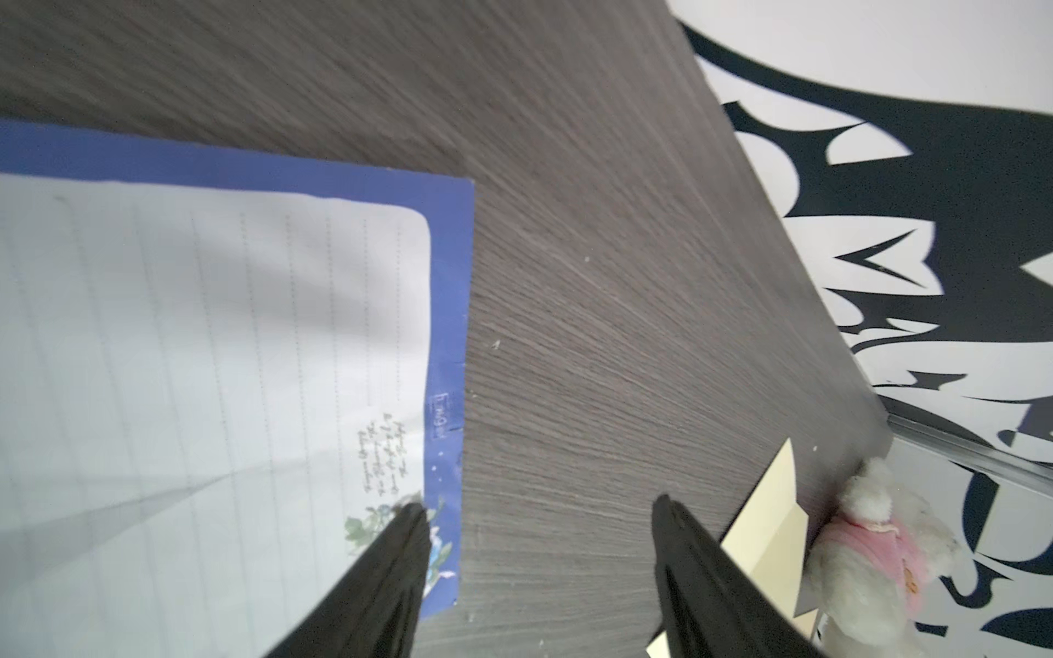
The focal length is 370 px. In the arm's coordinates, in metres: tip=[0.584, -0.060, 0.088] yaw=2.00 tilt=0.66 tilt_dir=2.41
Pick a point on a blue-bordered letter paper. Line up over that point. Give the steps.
Blue-bordered letter paper: at (228, 342)
Spot straight below the gripper: (454, 434)
Error right in the picture ≈ -0.059 m
Error up in the picture ≈ 0.044 m
Picture right, in the arm's axes = (cos(yaw), sin(yaw)) = (cos(2.00), sin(2.00)) = (-0.416, 0.909)
Picture up, in the arm's axes = (-sin(yaw), cos(yaw)) = (-0.909, -0.416)
Move = error right × picture right + error up × picture up = -0.059 × (-0.416, 0.909) + 0.044 × (-0.909, -0.416) = (-0.015, -0.072) m
Target = tip + move = (0.584, -0.060) + (-0.015, -0.072) = (0.569, -0.132) m
Length of the move = √((-0.015)² + (-0.072)²) = 0.074 m
Lined up to begin with (within 0.02 m)? 0.074 ≥ 0.02, so no
